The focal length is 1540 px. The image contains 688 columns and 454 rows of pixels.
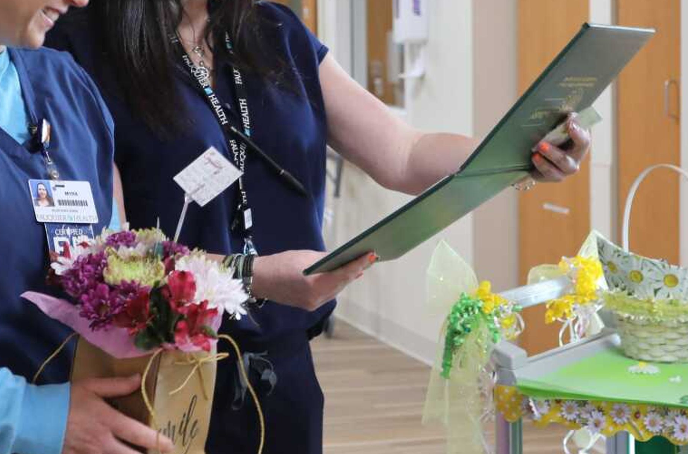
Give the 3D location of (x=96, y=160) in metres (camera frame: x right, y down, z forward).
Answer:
(-0.29, -0.08, 1.80)

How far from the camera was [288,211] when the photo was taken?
2131 millimetres

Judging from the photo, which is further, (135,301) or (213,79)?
(213,79)

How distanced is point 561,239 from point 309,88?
3.71m

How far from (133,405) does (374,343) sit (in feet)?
18.4

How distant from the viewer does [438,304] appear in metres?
2.45

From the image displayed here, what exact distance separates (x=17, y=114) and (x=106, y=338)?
11.6 inches

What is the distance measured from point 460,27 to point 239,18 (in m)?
4.11

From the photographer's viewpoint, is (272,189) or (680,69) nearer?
(272,189)

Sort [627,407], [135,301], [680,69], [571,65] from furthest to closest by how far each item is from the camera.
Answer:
[680,69] → [627,407] → [571,65] → [135,301]

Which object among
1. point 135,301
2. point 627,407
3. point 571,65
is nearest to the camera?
point 135,301

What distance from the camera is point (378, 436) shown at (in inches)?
215

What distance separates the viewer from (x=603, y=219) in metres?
5.27

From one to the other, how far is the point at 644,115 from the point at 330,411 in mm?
1694

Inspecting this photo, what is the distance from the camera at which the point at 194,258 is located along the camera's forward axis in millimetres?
1587

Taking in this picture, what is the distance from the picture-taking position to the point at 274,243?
212 cm

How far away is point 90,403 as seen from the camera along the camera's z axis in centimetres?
161

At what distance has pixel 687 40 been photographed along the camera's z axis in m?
4.58

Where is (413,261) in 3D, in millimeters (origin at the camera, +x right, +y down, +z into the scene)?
(307, 154, 6765)

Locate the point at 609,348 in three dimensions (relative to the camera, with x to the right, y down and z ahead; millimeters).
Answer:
(433, 198, 2489)

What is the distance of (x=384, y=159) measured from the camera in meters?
2.31

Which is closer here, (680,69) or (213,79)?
(213,79)

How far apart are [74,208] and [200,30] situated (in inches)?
21.2
